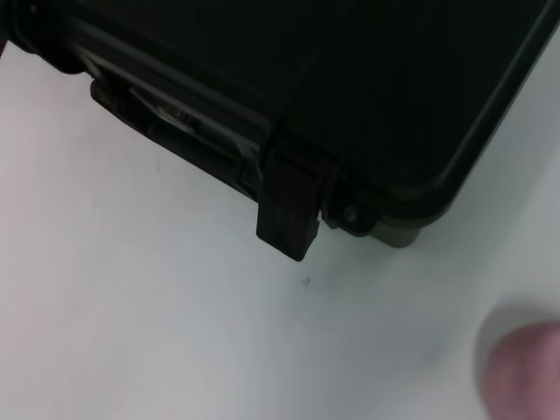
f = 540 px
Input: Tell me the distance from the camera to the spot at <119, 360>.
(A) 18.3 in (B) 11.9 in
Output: (B) 11.9 in
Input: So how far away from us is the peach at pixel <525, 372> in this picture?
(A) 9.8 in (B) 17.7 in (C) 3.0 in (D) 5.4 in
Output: (A) 9.8 in
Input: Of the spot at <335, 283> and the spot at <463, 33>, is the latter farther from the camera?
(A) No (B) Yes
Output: (A) No
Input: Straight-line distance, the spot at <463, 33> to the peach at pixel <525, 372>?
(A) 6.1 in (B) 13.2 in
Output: (A) 6.1 in
